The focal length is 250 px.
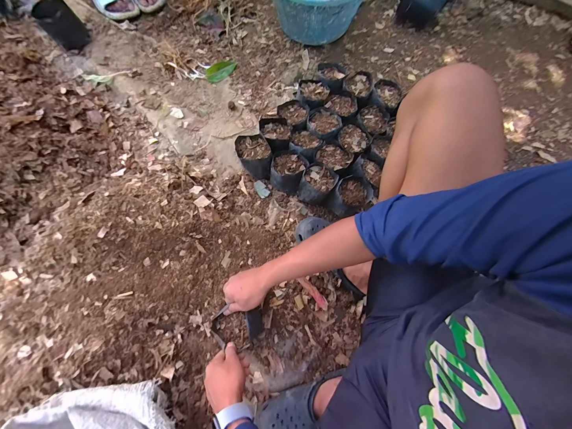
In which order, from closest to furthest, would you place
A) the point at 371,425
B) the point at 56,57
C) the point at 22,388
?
the point at 371,425 < the point at 22,388 < the point at 56,57

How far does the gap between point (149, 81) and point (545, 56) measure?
1533 millimetres

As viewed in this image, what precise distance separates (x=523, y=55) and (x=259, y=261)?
4.110 feet

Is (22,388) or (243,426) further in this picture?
(22,388)

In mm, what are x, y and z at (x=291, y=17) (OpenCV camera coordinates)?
(21, -686, 886)

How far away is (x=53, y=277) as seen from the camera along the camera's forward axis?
66.2 centimetres

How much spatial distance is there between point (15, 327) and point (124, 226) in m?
0.353

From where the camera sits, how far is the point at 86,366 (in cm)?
53.2

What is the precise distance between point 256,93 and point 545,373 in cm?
95.0

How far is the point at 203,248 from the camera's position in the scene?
670mm

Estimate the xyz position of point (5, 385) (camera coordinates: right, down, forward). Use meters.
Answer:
(-0.652, 0.399, 0.591)

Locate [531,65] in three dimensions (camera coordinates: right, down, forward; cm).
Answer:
(93.6, -56.6, 96.7)

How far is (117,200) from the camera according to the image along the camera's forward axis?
25.80 inches

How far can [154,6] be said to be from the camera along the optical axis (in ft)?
3.298

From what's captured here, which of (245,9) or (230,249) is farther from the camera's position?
(245,9)

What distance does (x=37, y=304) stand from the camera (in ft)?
2.079

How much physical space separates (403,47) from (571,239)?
40.37 inches

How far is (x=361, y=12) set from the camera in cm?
99.5

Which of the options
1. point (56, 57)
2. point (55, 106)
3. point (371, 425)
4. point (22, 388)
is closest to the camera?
point (371, 425)

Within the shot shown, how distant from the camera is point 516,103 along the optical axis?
947mm

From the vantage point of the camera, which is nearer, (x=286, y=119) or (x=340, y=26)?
(x=286, y=119)

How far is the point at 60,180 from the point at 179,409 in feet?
2.305

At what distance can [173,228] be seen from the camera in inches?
25.80
